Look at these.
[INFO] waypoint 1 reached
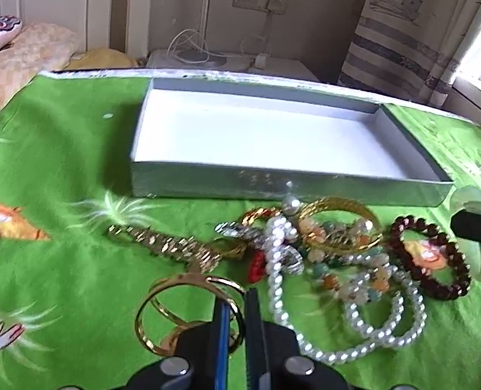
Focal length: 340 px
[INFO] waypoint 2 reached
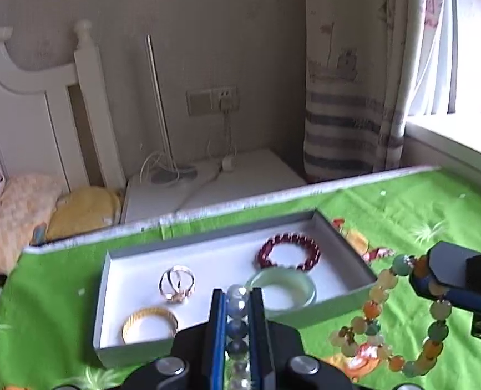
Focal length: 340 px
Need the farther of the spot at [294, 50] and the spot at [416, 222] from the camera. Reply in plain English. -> The spot at [294, 50] is farther.
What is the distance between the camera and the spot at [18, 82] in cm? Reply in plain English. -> I'd estimate 90.9 centimeters.
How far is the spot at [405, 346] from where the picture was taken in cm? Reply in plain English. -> Somewhere near 27.4 centimeters.
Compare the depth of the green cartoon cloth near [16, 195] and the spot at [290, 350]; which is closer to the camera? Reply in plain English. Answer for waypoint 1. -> It's the spot at [290, 350].
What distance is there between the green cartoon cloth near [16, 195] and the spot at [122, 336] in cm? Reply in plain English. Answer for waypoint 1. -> My estimate is 14.9 centimeters.
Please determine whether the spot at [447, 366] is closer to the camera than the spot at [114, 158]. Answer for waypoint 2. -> Yes.
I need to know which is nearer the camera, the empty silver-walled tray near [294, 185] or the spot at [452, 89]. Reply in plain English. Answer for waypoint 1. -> The empty silver-walled tray near [294, 185] sits closer.
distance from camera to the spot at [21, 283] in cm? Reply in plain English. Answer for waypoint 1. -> I'd say 17.1 centimeters.
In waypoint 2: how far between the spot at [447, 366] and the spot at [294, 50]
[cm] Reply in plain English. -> 111.0 centimeters
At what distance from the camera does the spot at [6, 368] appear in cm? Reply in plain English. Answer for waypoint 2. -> It's about 27.0 centimeters away.
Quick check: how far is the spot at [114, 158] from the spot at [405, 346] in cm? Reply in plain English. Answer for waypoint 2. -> Approximately 103.6 centimeters.
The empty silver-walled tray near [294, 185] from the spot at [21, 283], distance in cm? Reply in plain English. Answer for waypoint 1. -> It comes to 20.3 centimeters.
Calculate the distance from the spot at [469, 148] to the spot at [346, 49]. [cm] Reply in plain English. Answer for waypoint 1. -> My estimate is 81.8 centimeters.
